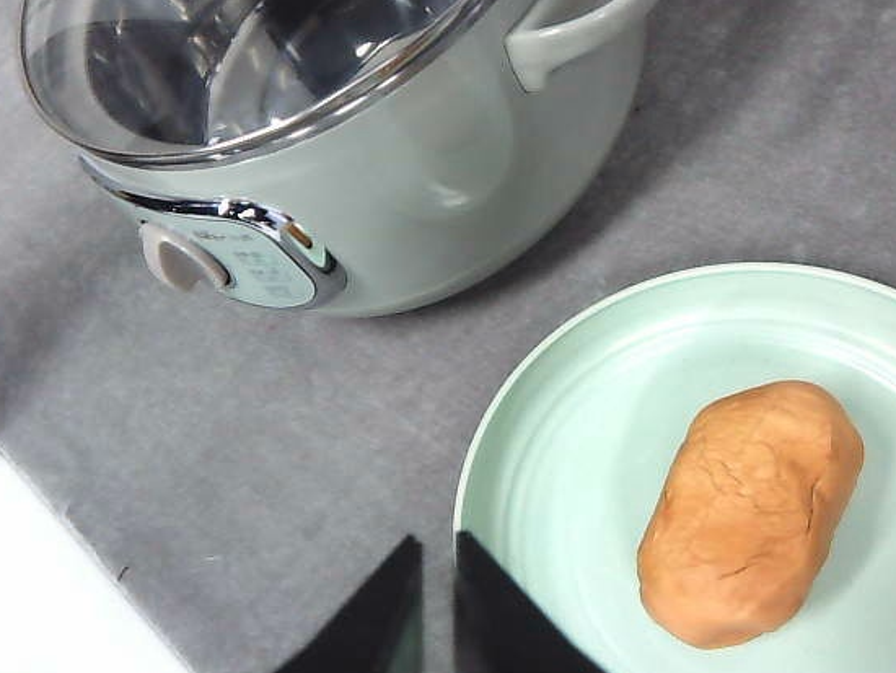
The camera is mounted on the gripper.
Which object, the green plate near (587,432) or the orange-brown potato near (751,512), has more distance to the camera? The green plate
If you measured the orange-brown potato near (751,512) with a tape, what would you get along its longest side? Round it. Approx. 9 cm
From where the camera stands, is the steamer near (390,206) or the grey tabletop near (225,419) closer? The steamer
